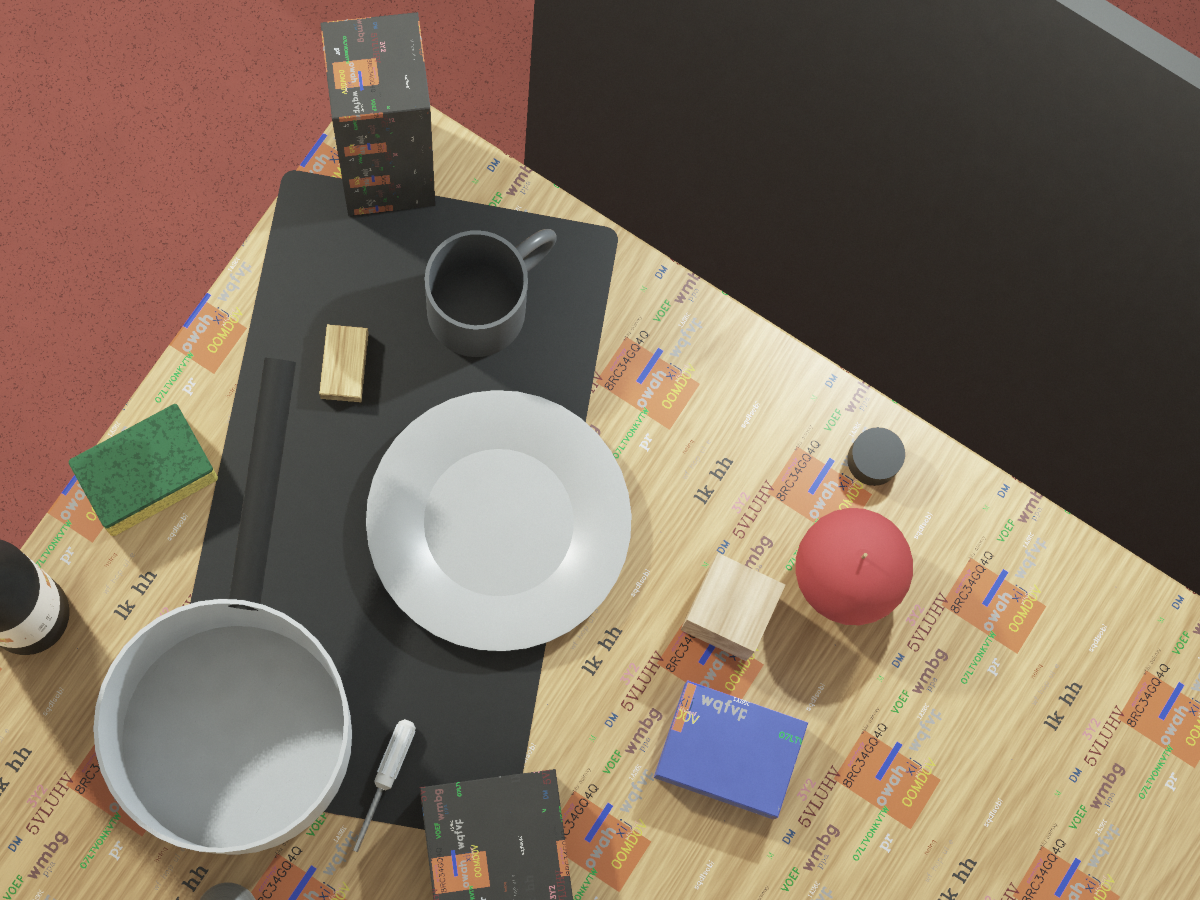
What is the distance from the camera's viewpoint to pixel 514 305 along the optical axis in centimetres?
169.7

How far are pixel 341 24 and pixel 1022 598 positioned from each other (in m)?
0.642

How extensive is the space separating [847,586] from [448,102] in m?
1.263

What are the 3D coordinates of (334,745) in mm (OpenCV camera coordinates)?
(-189, 210, 1620)

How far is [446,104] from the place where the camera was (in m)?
2.697

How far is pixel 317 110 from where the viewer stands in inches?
105.75

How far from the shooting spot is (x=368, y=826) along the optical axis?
1.606 meters

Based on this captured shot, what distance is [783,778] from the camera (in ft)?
5.284

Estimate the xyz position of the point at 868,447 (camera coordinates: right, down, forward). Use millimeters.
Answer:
(197, -2, 1668)

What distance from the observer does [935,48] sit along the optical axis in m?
1.771

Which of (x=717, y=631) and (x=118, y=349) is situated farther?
(x=118, y=349)

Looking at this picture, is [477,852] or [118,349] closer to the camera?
[477,852]

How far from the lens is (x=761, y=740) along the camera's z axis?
1.615 metres

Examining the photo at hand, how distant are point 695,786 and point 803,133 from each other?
0.708 metres

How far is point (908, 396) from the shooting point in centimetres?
253.5

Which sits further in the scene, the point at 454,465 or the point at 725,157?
the point at 725,157

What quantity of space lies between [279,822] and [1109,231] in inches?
32.57
